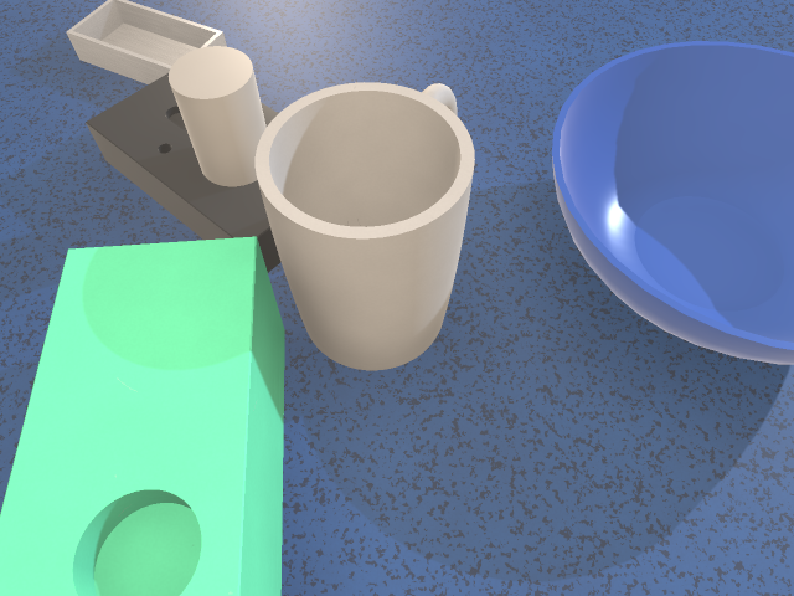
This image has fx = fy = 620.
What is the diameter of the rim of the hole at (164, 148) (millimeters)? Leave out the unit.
7
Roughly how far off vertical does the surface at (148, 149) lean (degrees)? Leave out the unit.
90
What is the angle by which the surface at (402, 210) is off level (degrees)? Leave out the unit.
87
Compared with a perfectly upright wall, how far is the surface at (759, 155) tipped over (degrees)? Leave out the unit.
44
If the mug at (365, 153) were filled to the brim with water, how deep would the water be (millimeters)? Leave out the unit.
89
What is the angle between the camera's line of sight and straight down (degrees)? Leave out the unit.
33
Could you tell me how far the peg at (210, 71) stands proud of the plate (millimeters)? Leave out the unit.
49
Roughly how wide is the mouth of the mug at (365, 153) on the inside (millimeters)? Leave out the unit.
61
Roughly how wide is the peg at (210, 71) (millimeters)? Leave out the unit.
34
